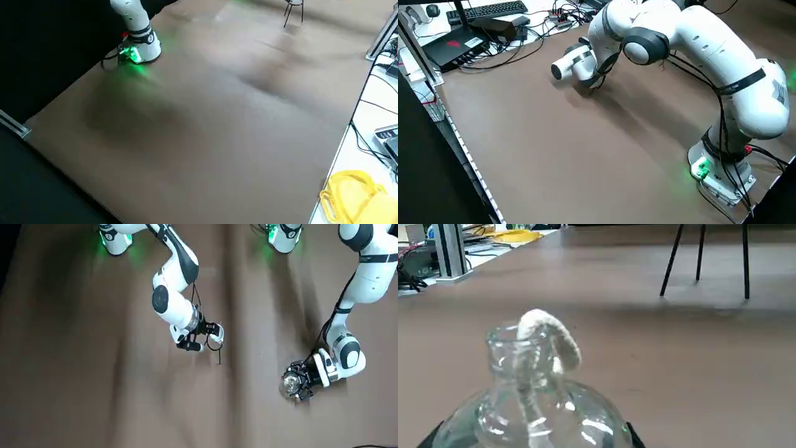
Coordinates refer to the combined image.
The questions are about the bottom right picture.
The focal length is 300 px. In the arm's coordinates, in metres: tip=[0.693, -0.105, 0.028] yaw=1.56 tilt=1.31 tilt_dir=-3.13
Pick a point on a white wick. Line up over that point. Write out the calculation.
White wick: pixel (566, 347)
Going straight down, the gripper lands at: (537, 428)
Gap right in the image ≈ 0.018 m
Gap up in the image ≈ -0.005 m, ignoring height (the point only appears above the landing spot because of the viewpoint)
Image right, in the arm's axes = (cos(yaw), sin(yaw)) = (cos(1.56), sin(1.56)) = (0.011, 1.000)
Image up, in the arm's axes = (-sin(yaw), cos(yaw)) = (-1.000, 0.011)
Move = gap right × image right + gap up × image up = 0.018 × (0.011, 1.000) + (-0.005) × (-1.000, 0.011) = (0.005, 0.018) m
New position = tip + move = (0.693, -0.105) + (0.005, 0.018) = (0.698, -0.087) m
Length of the move = √(0.005² + 0.018²) = 0.019 m
Lined up already (within 0.02 m)? 0.019 < 0.02, so yes
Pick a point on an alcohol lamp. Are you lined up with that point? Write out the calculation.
Alcohol lamp: pixel (533, 431)
Going straight down, the gripper lands at: (537, 428)
Gap right in the image ≈ 0.004 m
Gap up in the image ≈ -0.042 m
Image right, in the arm's axes = (cos(yaw), sin(yaw)) = (cos(1.56), sin(1.56)) = (0.011, 1.000)
Image up, in the arm's axes = (-sin(yaw), cos(yaw)) = (-1.000, 0.011)
Move = gap right × image right + gap up × image up = 0.004 × (0.011, 1.000) + (-0.042) × (-1.000, 0.011) = (0.042, 0.004) m
New position = tip + move = (0.693, -0.105) + (0.042, 0.004) = (0.735, -0.101) m
Length of the move = √(0.042² + 0.004²) = 0.042 m
Lined up (within 0.02 m)? 0.042 ≥ 0.02, so no
